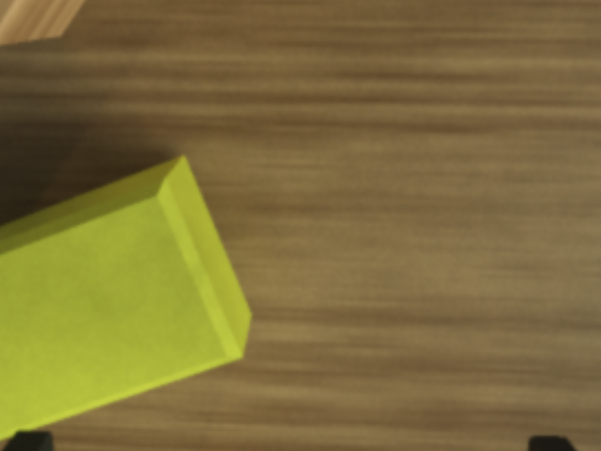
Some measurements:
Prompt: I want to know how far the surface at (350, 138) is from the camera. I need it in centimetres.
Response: 11.9 cm

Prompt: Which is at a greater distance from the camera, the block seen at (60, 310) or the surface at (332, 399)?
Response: the surface at (332, 399)

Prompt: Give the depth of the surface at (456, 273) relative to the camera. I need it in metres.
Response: 0.124 m

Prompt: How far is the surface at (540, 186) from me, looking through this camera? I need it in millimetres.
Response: 121 mm

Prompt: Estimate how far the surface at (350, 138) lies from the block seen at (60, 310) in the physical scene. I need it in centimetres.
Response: 4.7 cm

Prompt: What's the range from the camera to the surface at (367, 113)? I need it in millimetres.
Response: 118 mm

